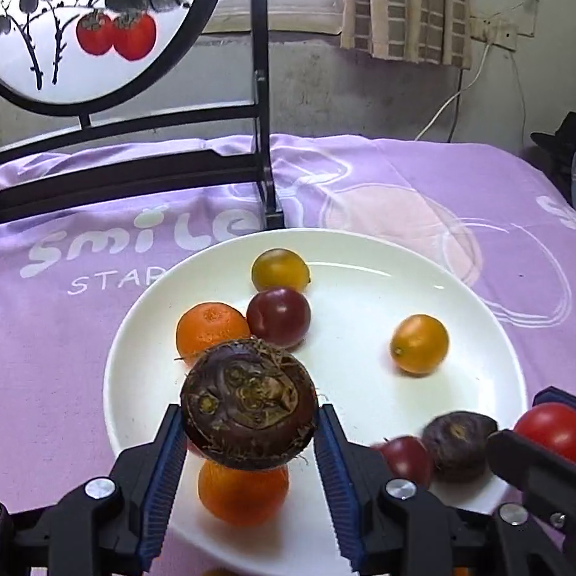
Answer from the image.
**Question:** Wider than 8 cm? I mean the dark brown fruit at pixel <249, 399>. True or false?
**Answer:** false

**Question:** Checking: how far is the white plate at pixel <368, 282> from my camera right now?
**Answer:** 28.9 cm

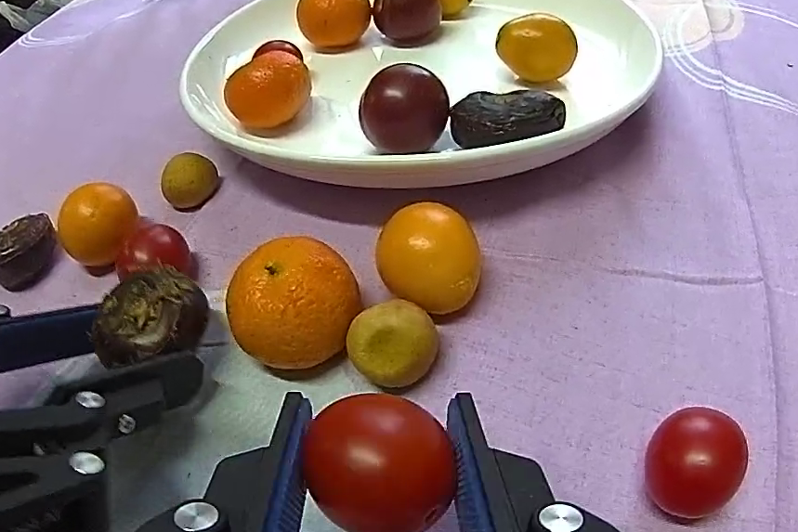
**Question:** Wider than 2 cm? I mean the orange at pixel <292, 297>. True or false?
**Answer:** true

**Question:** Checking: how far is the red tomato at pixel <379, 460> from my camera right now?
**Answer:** 9.9 cm

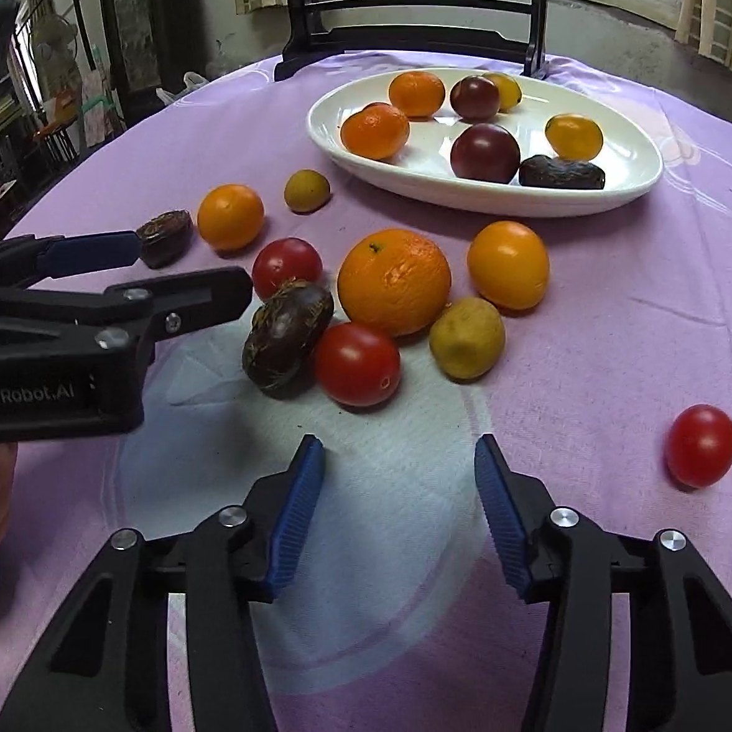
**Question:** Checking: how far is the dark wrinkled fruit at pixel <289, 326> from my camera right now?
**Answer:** 12.1 cm

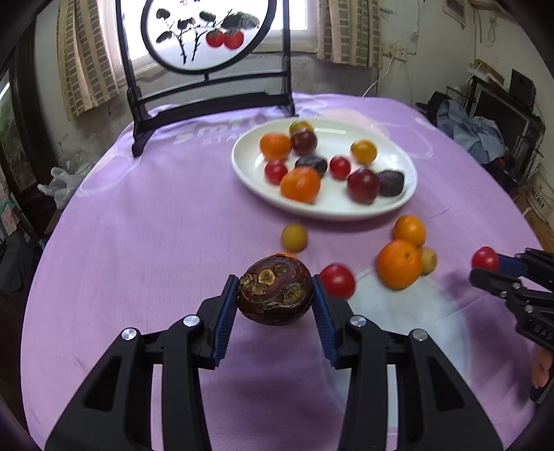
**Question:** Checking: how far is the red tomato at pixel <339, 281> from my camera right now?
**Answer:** 15.6 cm

